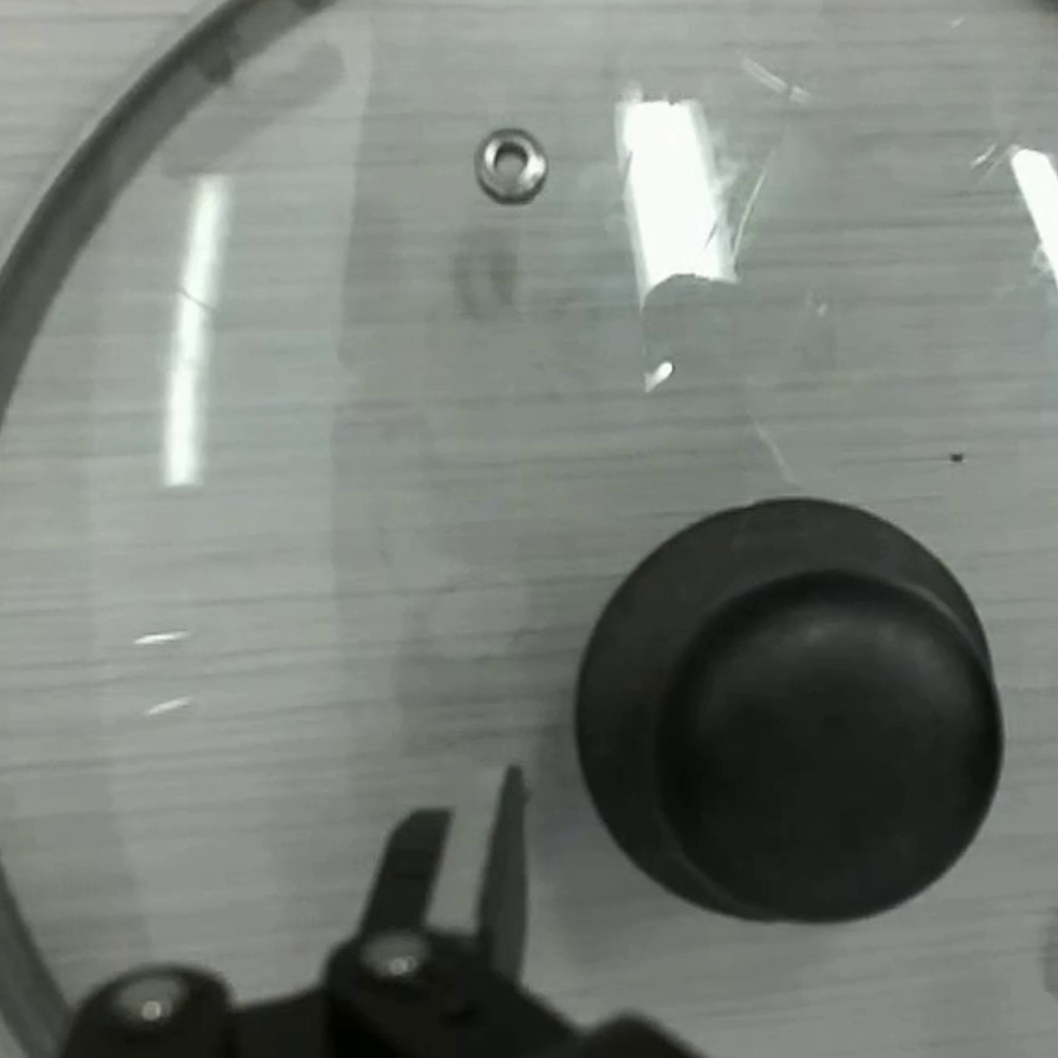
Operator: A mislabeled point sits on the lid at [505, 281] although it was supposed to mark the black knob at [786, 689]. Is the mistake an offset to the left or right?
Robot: Left
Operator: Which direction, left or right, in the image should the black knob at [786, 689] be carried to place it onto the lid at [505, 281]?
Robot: Left
